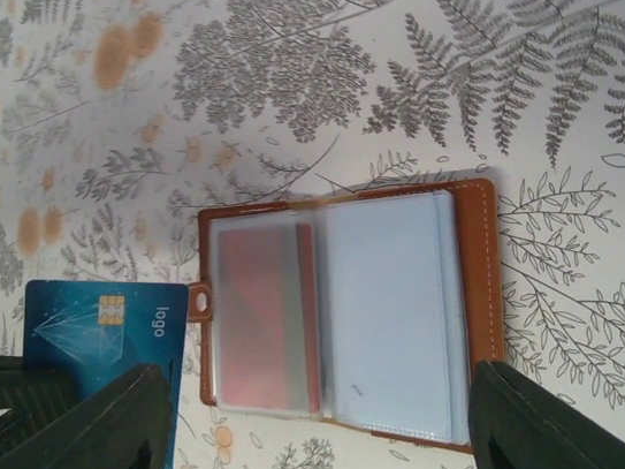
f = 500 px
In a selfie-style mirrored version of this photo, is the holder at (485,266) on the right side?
No
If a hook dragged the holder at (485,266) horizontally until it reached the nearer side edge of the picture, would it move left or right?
Right
